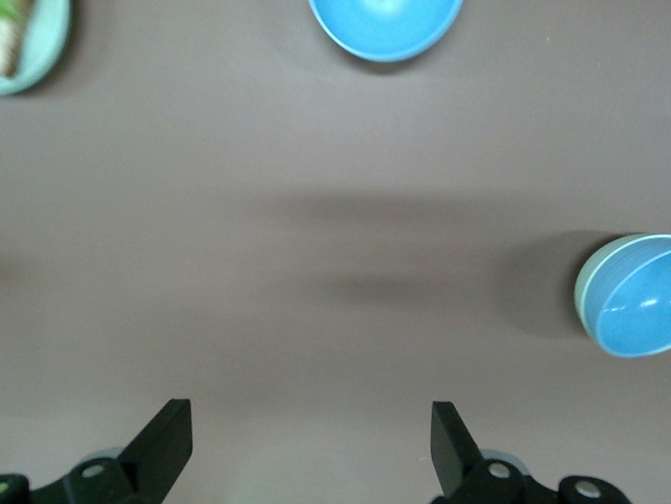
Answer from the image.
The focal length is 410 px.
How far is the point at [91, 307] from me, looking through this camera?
49.7 cm

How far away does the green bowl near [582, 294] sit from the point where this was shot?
41.1 cm

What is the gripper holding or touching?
The gripper isn't holding or touching anything.

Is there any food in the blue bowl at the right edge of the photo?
No, the blue bowl on the right looks empty.

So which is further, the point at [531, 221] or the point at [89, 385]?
The point at [89, 385]

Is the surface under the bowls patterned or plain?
Plain grey

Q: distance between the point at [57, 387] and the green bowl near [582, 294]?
65.2 cm

